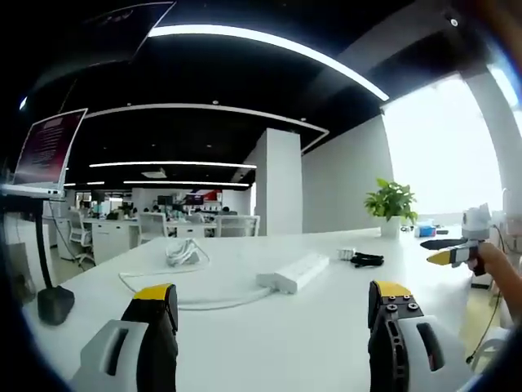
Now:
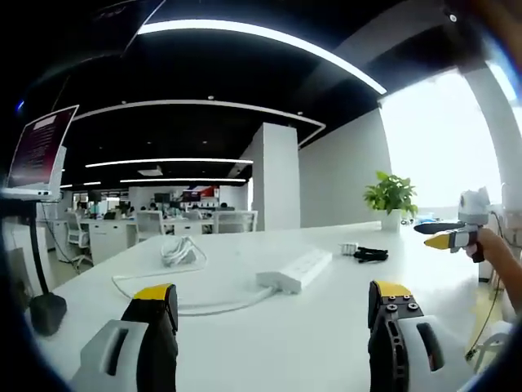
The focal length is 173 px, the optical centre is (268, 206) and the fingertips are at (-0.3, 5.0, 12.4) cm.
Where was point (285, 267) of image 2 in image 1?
[283, 269]
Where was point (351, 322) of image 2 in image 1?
[348, 323]
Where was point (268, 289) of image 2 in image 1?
[267, 289]
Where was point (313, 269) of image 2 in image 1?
[310, 271]
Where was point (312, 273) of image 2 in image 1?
[309, 276]
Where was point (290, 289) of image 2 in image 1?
[287, 289]
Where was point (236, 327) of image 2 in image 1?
[235, 322]
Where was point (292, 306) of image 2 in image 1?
[290, 305]
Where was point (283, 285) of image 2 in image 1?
[280, 285]
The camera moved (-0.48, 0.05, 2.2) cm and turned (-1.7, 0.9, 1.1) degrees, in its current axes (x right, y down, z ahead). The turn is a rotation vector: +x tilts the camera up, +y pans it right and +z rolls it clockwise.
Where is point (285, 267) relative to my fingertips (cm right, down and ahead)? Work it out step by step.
Same point in image 1: (283, 269)
Lens distortion: small
With the camera's turn undone = (283, 269) rotated by (1.7, -0.9, -1.1) degrees = (281, 263)
Parallax in x = 281 - 285 = -4 px, too small to triangulate
Depth by eye ≈ 31.4 cm
Right of the camera ≈ 3.2 cm
Down from the camera ≈ 11.6 cm
From the fingertips = (right, down, depth) - fingertips = (3.2, 11.6, 31.4) - (-0.3, 5.0, 12.4) = (3.5, 6.6, 19.0) cm
Between the fingers? no
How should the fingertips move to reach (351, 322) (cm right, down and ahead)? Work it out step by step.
Same point in image 1: (348, 323)
Lens distortion: too large to triangulate
Depth by eye ≈ 15.9 cm
Right of the camera ≈ 10.0 cm
Down from the camera ≈ 14.1 cm
From the fingertips = (right, down, depth) - fingertips = (10.0, 14.1, 15.9) - (-0.3, 5.0, 12.4) = (10.3, 9.1, 3.5) cm
Between the fingers? no
